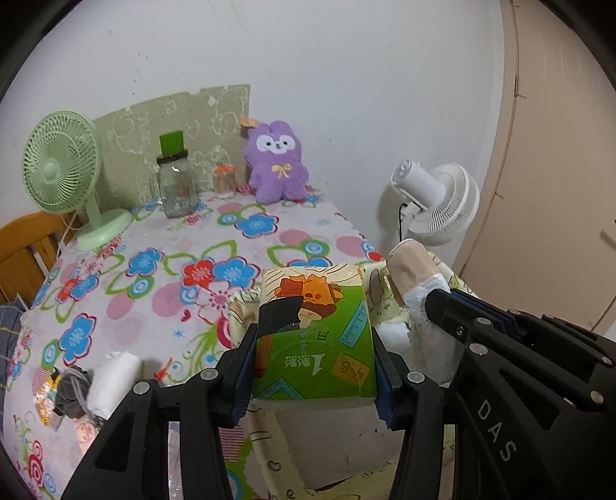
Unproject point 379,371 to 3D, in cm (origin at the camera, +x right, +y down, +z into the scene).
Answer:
(2.7, 4.0, 8.4)

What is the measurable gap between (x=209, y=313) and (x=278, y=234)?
7.78 inches

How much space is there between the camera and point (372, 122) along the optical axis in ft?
1.995

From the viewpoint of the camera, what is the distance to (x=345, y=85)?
51.1cm

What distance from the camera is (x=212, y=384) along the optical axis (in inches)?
2.77

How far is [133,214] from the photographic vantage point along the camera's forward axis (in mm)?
477

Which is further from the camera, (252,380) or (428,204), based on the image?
(428,204)

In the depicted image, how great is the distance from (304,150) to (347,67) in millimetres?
290

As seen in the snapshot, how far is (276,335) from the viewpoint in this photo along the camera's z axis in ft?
0.324

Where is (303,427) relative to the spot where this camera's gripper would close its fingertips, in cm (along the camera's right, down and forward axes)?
(-0.6, 9.9, 3.7)

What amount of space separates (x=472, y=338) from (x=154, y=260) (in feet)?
1.394

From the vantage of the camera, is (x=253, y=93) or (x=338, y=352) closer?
(x=338, y=352)

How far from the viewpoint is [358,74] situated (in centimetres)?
49.6

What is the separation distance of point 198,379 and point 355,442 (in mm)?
158

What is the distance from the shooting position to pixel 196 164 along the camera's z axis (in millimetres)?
526

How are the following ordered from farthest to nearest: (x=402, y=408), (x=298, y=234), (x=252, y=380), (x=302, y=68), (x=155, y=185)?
(x=155, y=185)
(x=302, y=68)
(x=298, y=234)
(x=252, y=380)
(x=402, y=408)

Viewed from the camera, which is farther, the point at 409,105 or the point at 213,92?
the point at 409,105

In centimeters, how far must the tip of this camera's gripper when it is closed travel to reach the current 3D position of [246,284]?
19.9

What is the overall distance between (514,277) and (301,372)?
1.175 metres

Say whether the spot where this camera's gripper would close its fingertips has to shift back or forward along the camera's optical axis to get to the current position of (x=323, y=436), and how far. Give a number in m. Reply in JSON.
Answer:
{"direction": "forward", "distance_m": 0.032}

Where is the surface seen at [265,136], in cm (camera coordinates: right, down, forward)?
(-10.7, -31.0, 48.7)

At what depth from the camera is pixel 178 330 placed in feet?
0.799

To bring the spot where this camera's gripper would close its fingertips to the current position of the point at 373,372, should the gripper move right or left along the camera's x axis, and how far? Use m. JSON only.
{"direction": "right", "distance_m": 0.025}

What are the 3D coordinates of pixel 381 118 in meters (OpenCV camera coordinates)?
(0.220, -0.466, 0.604)

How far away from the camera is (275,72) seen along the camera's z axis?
0.440 meters

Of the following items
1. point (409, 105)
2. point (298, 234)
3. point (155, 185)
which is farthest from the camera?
point (409, 105)

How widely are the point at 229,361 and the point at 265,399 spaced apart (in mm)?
21
